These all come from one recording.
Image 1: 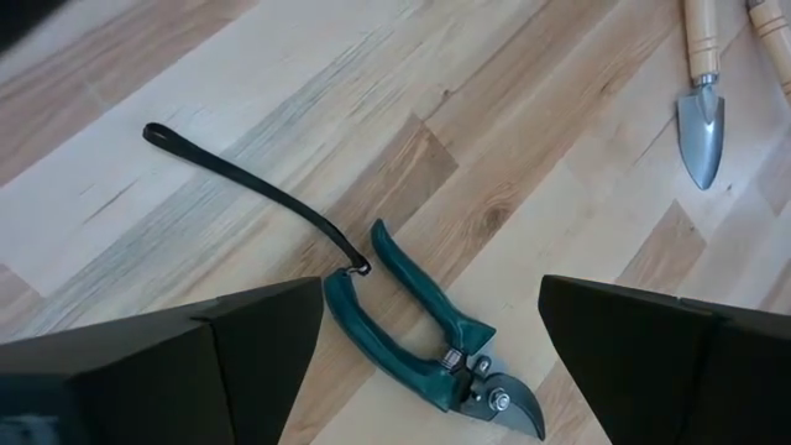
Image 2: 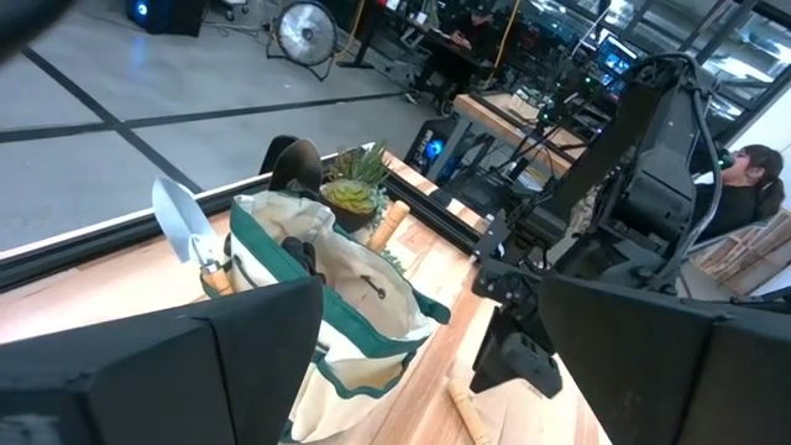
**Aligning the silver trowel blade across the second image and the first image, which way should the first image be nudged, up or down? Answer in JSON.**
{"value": "down"}

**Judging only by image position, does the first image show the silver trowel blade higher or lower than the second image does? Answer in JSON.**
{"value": "higher"}

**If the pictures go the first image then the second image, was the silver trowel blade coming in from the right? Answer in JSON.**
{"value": "yes"}

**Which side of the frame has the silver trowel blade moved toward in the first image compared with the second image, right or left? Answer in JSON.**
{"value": "right"}

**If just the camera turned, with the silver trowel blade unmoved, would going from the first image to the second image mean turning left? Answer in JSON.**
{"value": "no"}

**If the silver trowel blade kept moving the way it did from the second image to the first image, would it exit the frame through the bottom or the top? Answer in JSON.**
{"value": "the top"}

